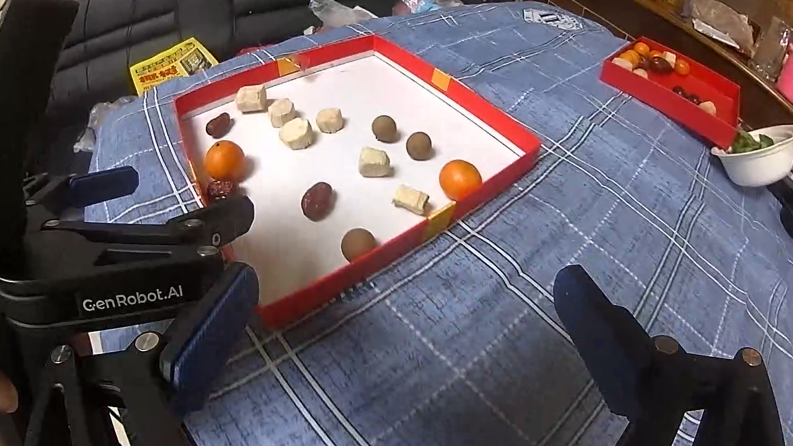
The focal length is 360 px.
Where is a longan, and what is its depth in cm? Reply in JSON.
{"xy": [357, 244], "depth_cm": 22.0}
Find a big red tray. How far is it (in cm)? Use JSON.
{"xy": [528, 141], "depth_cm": 30.4}
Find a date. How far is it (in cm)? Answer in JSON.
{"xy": [316, 201], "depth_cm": 24.6}
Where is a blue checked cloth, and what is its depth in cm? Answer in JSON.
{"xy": [585, 211], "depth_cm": 27.8}
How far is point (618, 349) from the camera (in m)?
0.067
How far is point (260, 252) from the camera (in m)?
0.226
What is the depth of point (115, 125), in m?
0.291
